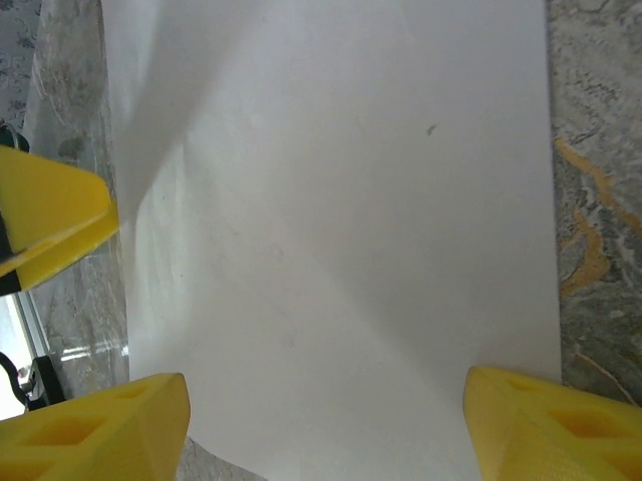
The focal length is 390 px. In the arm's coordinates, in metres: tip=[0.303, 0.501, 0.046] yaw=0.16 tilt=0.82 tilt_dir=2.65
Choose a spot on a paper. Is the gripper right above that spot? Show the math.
Paper: at (331, 200)
Spot straight below the gripper: (383, 364)
Error right in the image ≈ -0.017 m
Error up in the image ≈ 0.048 m
Image right, in the arm's axes = (cos(yaw), sin(yaw)) = (cos(0.16), sin(0.16)) = (0.987, 0.159)
Image up, in the arm's axes = (-sin(yaw), cos(yaw)) = (-0.159, 0.987)
Move = error right × image right + error up × image up = -0.017 × (0.987, 0.159) + 0.048 × (-0.159, 0.987) = (-0.024, 0.045) m
New position = tip + move = (0.303, 0.501) + (-0.024, 0.045) = (0.279, 0.546) m
Length of the move = √((-0.024)² + 0.045²) = 0.051 m
Lined up (within 0.02 m)? 0.051 ≥ 0.02, so no
